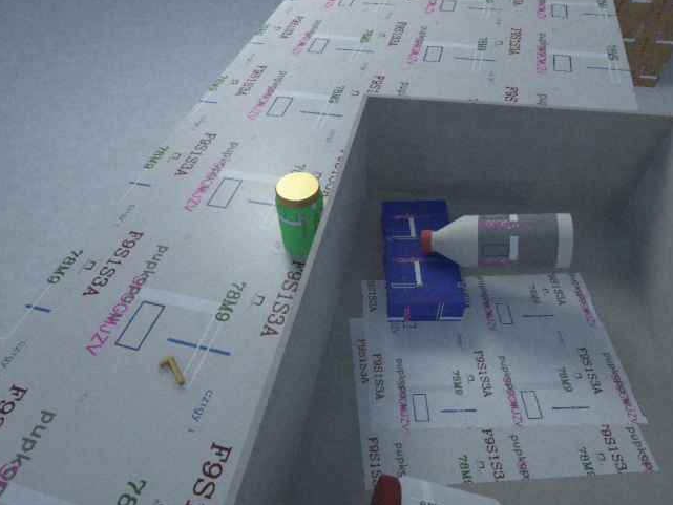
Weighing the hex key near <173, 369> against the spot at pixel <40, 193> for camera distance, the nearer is the hex key near <173, 369>.
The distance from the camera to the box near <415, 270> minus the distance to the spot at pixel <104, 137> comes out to -1.757 metres.
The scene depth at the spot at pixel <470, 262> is 0.584 metres.
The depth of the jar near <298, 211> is 0.616 metres.
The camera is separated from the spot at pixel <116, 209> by 0.779 metres.
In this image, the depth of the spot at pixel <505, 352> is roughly 0.566 metres.
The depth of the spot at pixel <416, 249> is 0.630 metres.
